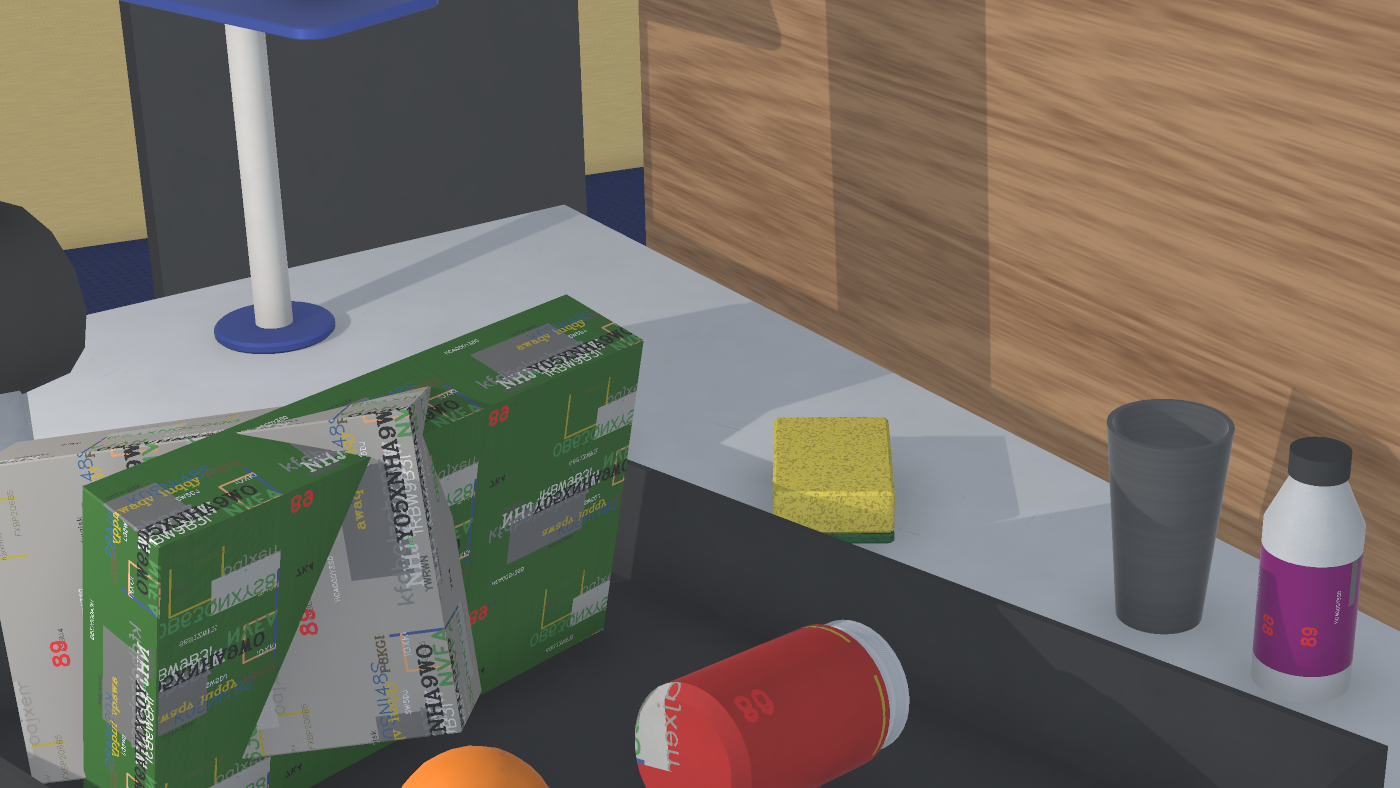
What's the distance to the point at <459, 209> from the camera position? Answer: approx. 302.7 cm
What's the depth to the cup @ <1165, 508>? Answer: approx. 122.9 cm
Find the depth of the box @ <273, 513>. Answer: approx. 103.2 cm
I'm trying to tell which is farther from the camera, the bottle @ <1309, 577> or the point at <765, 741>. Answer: the bottle @ <1309, 577>
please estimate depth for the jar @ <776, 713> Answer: approx. 102.4 cm
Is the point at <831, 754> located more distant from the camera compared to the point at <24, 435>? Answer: nope
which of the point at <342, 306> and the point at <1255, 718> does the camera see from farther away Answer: the point at <342, 306>
